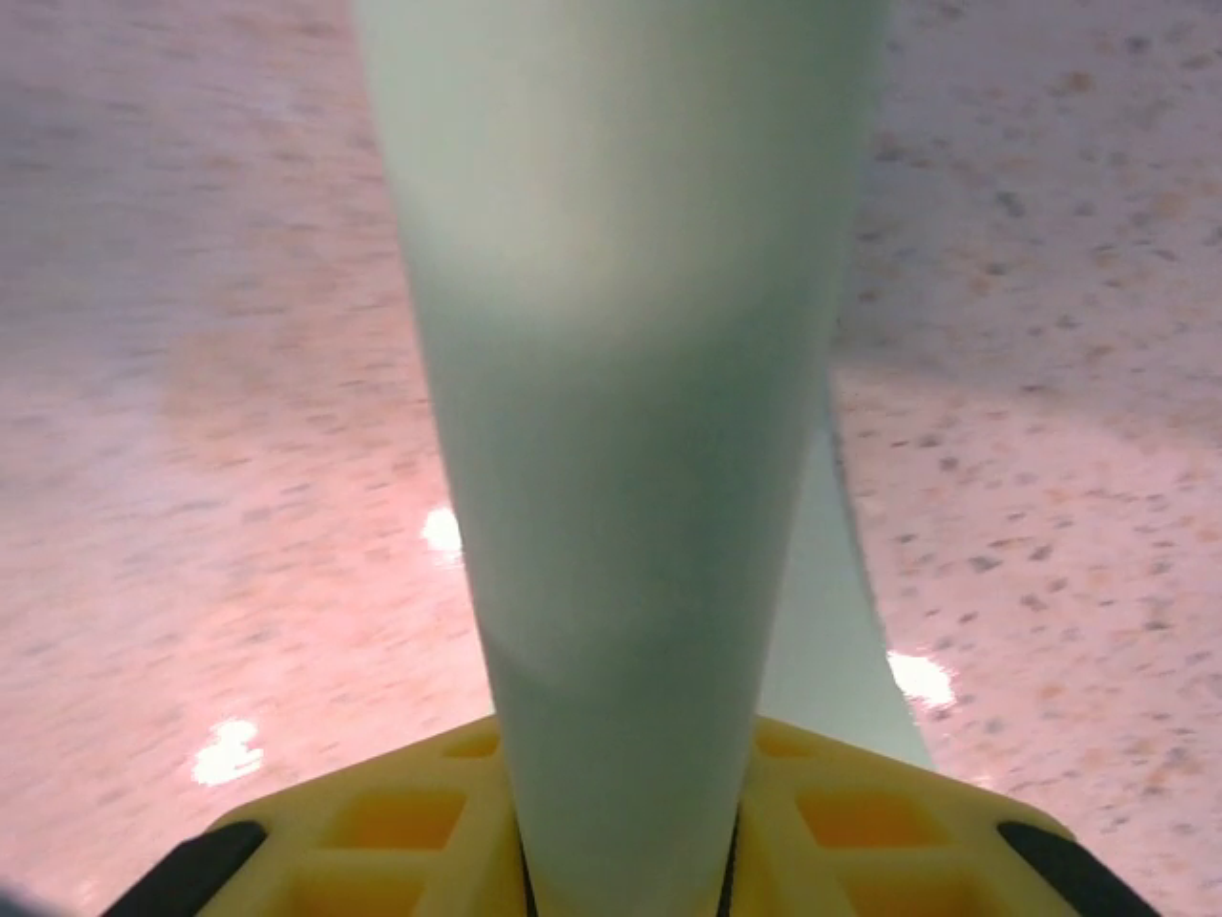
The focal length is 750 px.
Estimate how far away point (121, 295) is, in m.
0.181
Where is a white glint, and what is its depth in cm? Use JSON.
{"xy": [923, 679], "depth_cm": 15.3}
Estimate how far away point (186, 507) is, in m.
0.195
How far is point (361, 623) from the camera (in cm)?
19.0
